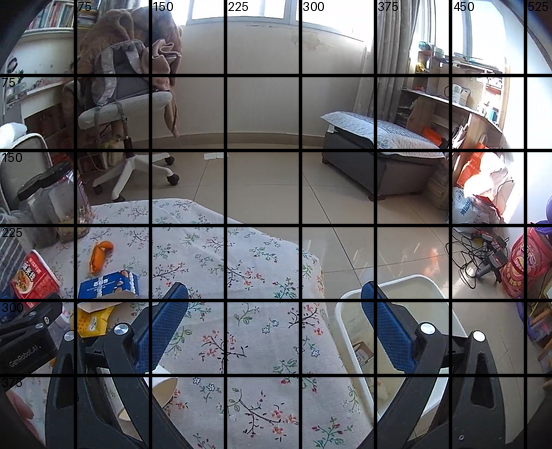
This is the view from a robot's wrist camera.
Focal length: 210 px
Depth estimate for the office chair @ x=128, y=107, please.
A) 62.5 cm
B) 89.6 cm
A
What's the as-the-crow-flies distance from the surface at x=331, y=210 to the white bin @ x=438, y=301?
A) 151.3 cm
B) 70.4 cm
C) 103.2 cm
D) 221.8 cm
B
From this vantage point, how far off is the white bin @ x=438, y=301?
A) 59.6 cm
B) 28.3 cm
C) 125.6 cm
B
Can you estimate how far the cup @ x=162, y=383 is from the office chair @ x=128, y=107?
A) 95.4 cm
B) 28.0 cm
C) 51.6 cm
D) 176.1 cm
A
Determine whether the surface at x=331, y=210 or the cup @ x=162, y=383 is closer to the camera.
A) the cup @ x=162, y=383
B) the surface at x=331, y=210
A
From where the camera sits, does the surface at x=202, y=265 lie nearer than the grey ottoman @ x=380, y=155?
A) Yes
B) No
A
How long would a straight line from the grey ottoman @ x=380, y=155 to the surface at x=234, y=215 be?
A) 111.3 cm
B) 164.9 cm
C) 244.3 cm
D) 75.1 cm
D
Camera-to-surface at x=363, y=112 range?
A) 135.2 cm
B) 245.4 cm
A
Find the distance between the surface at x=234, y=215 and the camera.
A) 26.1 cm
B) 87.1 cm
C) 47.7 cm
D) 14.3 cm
B
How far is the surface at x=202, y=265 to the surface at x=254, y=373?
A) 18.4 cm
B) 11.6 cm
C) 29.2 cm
A
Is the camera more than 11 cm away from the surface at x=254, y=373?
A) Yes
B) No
A
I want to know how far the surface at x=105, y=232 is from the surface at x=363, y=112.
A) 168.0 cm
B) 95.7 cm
A
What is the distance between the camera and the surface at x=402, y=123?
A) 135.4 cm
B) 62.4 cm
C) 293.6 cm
A
